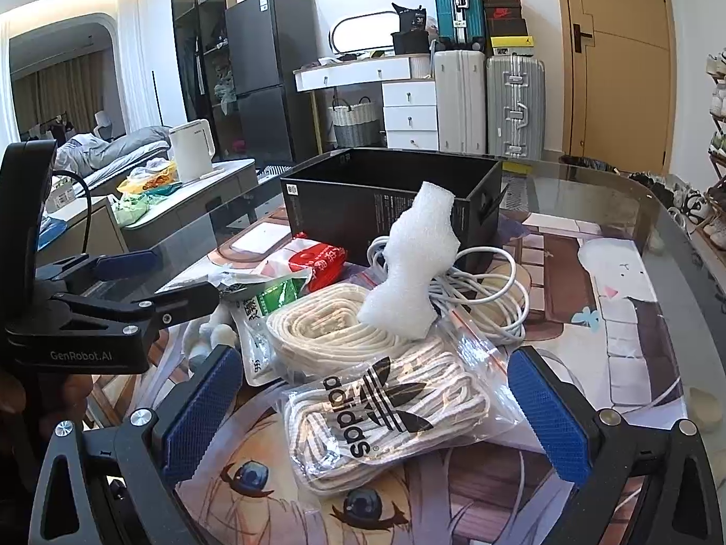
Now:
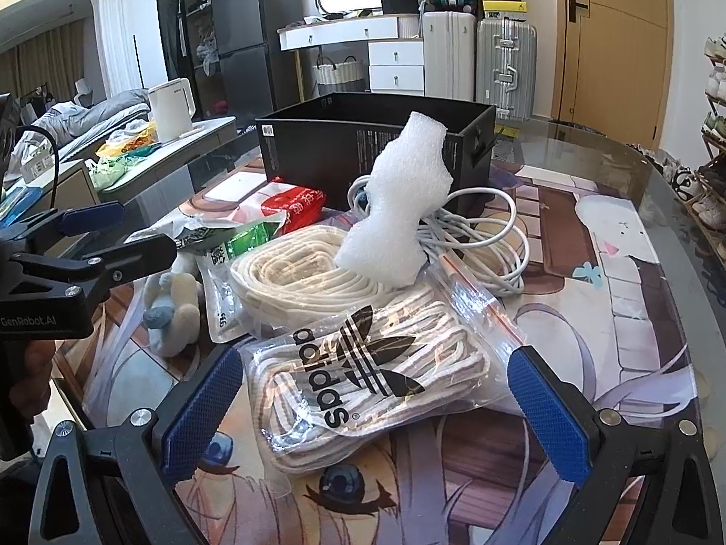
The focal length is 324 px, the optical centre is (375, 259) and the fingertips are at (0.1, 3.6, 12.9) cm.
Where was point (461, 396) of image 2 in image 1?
[465, 431]
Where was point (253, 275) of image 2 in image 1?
[286, 330]
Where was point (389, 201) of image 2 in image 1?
[404, 265]
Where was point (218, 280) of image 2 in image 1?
[252, 330]
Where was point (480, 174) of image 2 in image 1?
[488, 229]
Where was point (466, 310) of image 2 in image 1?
[471, 359]
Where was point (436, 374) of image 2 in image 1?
[443, 414]
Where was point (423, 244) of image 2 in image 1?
[435, 300]
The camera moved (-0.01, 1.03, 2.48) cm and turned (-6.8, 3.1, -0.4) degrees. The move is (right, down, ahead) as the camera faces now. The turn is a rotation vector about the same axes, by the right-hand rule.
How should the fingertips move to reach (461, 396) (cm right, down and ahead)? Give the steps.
In image 1: (465, 431)
Lens distortion: too large to triangulate
Depth ≈ 11.6 cm
Right of the camera ≈ 3.4 cm
Down from the camera ≈ 5.4 cm
From the fingertips = (right, down, depth) - fingertips = (3.4, 5.4, 11.6) - (0.1, 3.6, 12.9) = (3.3, 1.8, -1.3) cm
Between the fingers? maybe
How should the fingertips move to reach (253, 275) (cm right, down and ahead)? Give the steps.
In image 1: (286, 330)
Lens distortion: too large to triangulate
Depth ≈ 14.3 cm
Right of the camera ≈ -5.7 cm
Down from the camera ≈ 0.8 cm
From the fingertips = (right, down, depth) - fingertips = (-5.7, 0.8, 14.3) - (0.1, 3.6, 12.9) = (-5.8, -2.8, 1.4) cm
Between the fingers? no
